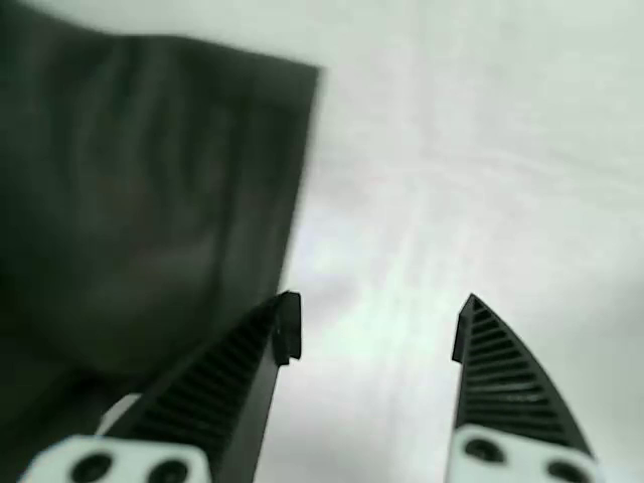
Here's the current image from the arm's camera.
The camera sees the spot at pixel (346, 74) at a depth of 13 centimetres.
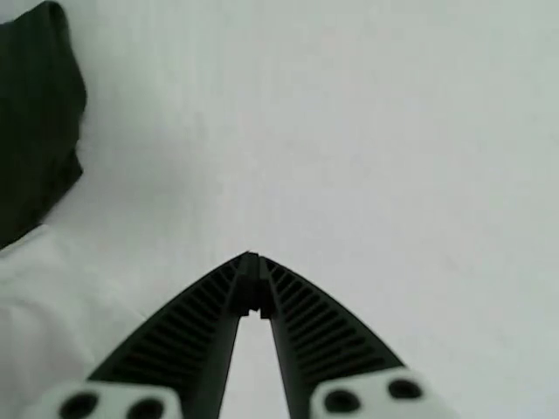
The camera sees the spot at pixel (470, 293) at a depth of 18 centimetres.
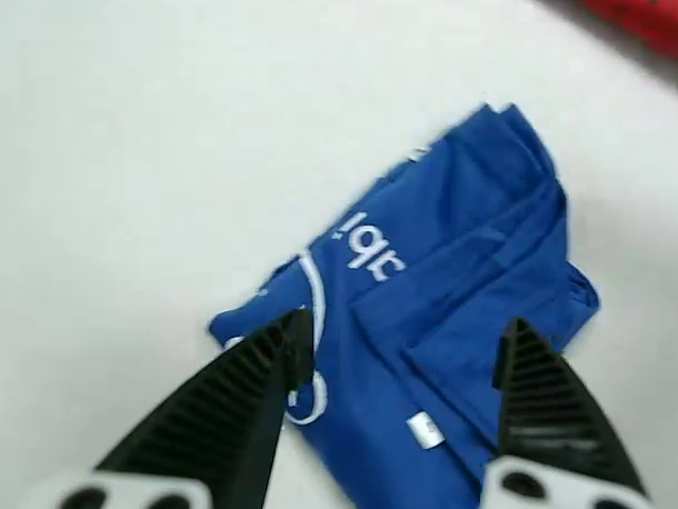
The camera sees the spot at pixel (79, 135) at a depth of 29 centimetres.
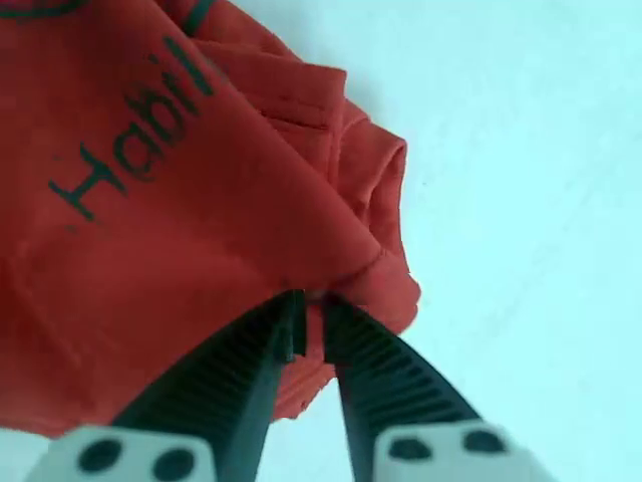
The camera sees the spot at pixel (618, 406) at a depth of 19 centimetres.
